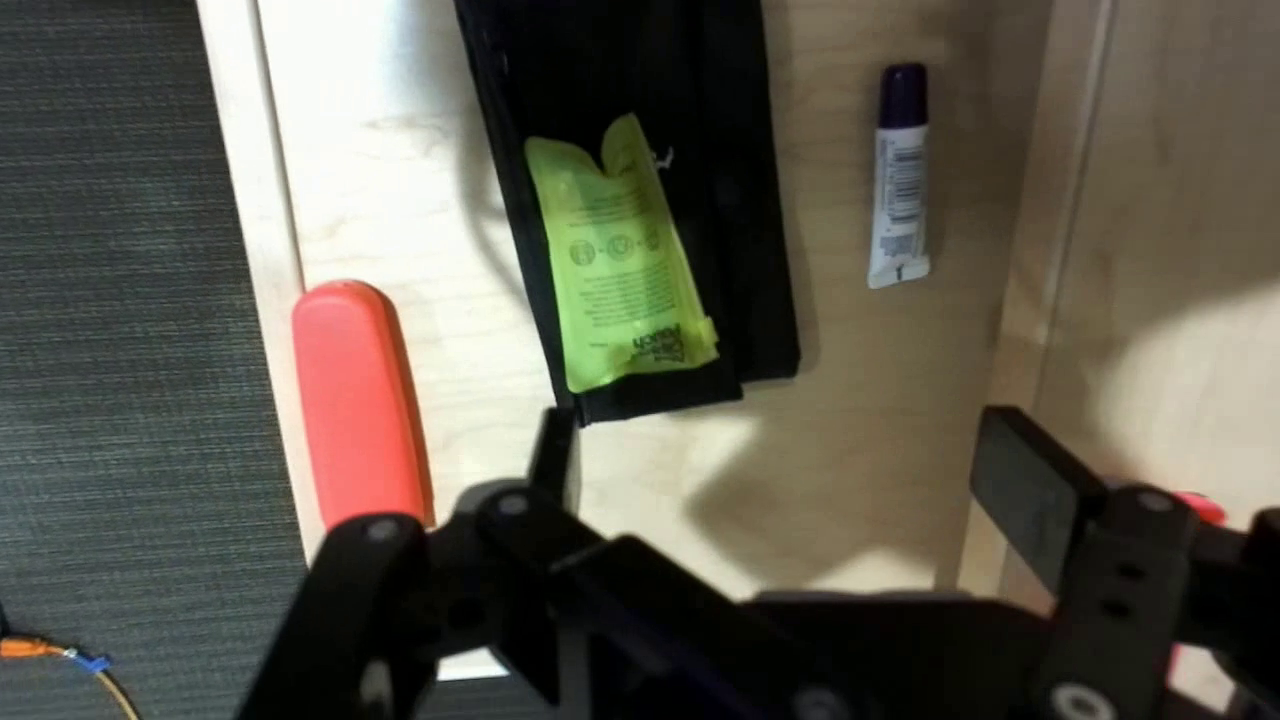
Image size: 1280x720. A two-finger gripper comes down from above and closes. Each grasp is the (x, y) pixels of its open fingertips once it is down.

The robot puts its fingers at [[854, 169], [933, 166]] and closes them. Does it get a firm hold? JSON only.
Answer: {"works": true}

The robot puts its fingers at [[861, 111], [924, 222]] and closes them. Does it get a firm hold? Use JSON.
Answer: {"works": false, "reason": "finger_hits_object"}

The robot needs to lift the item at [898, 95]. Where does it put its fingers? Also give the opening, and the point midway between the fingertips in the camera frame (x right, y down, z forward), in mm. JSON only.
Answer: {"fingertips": [[842, 183], [945, 175]], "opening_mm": 40, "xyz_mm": [97, -71, 286]}

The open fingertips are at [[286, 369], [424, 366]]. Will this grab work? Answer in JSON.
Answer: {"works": true}

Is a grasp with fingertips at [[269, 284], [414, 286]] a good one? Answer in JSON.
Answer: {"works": false, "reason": "slips"}

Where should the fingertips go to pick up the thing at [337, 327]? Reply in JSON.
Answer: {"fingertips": [[287, 400], [439, 399]]}

